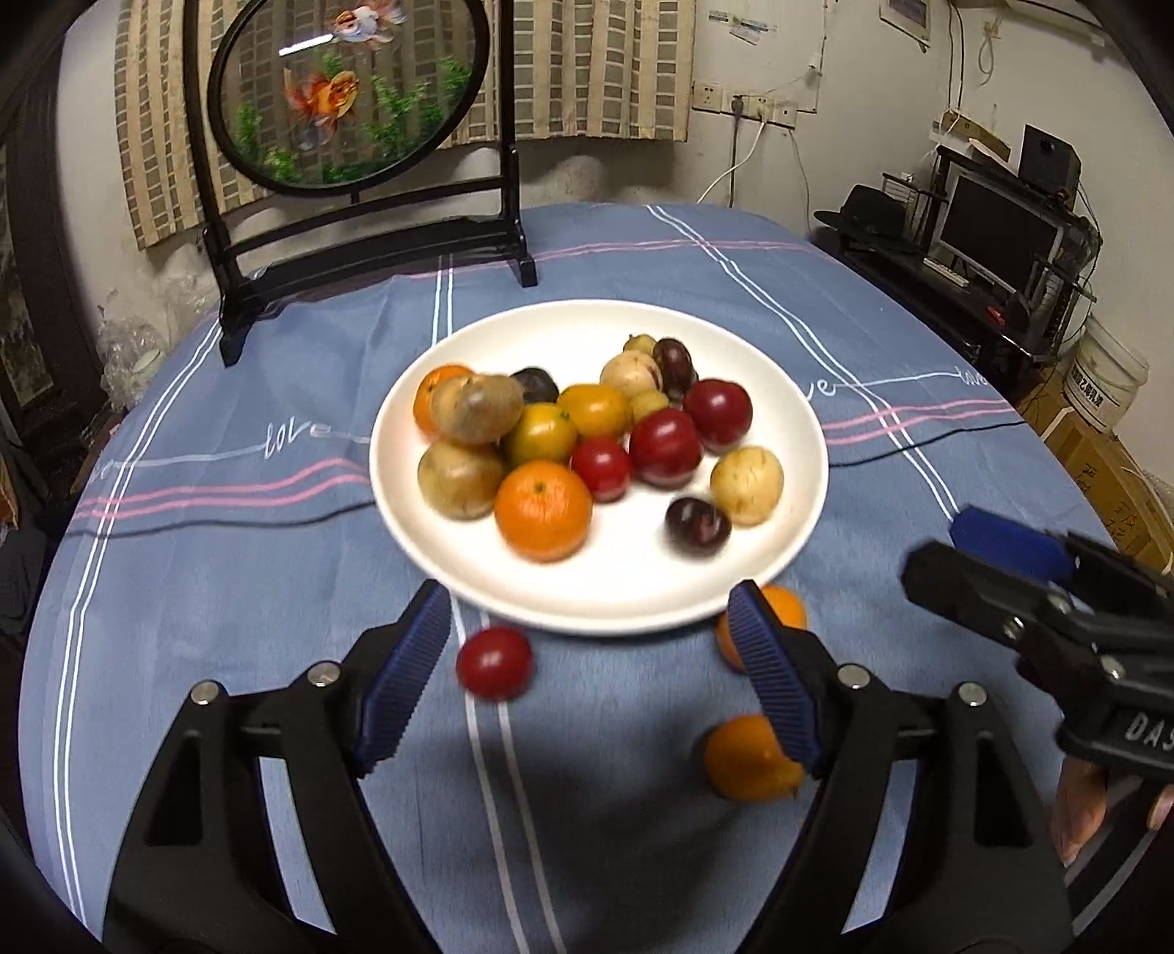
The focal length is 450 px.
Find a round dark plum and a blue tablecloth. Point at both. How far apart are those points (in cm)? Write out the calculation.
Round dark plum: pixel (698, 525), depth ≈ 19.4 cm
Blue tablecloth: pixel (221, 588), depth ≈ 18.6 cm
Difference in the image plane ≈ 25.9 cm
Depth difference = 19.4 - 18.6 = 0.8 cm
Distance = sqrt(difference in the image plane^2 + depth difference^2) = sqrt(25.9^2 + 0.8^2) = 25.9 cm
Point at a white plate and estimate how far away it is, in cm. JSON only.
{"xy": [793, 412], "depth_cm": 25.7}
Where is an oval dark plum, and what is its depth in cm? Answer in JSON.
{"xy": [673, 365], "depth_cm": 26.7}
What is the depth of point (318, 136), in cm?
30.2
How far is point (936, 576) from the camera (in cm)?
8.9
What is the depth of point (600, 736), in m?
0.157
